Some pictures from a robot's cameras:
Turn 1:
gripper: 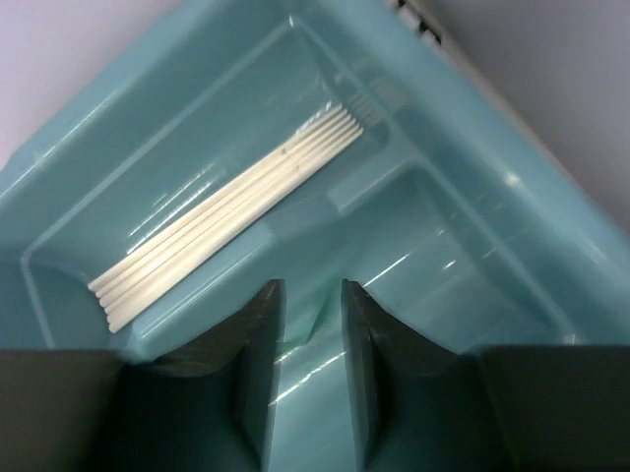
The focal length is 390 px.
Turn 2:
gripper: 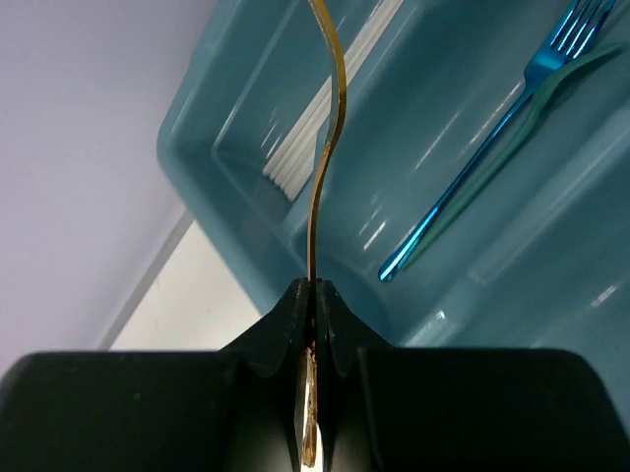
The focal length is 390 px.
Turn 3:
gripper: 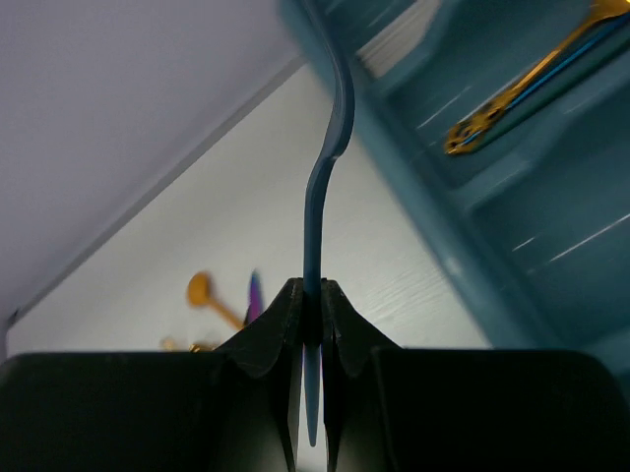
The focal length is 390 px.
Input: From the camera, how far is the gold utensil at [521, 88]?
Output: About 0.296 metres.
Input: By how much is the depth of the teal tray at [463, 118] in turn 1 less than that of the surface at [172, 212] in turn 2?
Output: 0.299 metres.
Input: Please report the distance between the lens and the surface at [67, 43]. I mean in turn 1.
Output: About 0.228 metres.
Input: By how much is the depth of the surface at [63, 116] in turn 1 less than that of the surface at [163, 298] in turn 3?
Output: 0.275 metres.
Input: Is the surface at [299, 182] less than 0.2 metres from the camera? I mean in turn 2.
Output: No.
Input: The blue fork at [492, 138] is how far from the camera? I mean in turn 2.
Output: About 0.241 metres.
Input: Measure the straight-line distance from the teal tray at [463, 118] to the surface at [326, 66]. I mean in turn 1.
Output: About 0.118 metres.
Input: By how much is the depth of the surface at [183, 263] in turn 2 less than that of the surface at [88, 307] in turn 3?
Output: 0.155 metres.
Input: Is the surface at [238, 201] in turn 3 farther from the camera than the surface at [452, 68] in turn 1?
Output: Yes.
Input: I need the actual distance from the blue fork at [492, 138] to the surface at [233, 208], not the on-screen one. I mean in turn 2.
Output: About 0.182 metres.
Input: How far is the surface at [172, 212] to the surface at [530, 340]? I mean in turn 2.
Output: About 0.381 metres.
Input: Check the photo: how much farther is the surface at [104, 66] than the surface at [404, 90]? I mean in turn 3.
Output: About 0.091 metres.
